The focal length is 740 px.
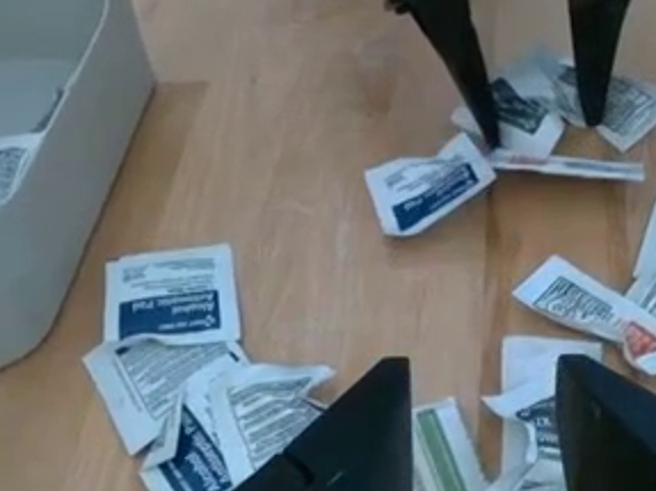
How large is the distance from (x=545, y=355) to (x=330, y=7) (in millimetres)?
234

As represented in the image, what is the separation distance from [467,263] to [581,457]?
0.197 metres

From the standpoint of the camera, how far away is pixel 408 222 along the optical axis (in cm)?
29.9

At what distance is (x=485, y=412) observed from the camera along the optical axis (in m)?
0.247

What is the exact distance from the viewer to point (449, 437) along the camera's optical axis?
0.795 feet

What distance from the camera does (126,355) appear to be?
283 mm

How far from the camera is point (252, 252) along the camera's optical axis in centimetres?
30.7

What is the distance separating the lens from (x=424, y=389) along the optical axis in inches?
10.07

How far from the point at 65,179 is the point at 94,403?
87 mm

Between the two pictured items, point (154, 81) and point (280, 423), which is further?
point (154, 81)

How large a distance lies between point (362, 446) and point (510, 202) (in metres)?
0.238

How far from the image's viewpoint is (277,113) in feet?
1.165

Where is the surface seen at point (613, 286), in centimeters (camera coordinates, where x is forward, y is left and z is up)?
(26.6, -10.7, -1.5)

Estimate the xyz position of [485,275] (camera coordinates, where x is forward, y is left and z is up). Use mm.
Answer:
(280, -61, -11)

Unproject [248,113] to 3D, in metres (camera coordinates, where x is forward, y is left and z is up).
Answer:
(0.358, 0.037, 0.063)

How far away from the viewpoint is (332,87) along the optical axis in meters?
0.360

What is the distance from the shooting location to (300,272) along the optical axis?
0.296 metres

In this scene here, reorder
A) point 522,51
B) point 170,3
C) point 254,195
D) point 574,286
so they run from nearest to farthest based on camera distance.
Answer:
point 574,286 < point 254,195 < point 522,51 < point 170,3

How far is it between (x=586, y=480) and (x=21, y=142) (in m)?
0.315

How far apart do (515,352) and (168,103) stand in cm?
21.4

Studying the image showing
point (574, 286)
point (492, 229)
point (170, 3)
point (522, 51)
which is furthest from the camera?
point (170, 3)

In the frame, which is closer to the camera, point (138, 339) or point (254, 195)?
point (138, 339)

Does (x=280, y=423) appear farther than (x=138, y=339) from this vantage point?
No
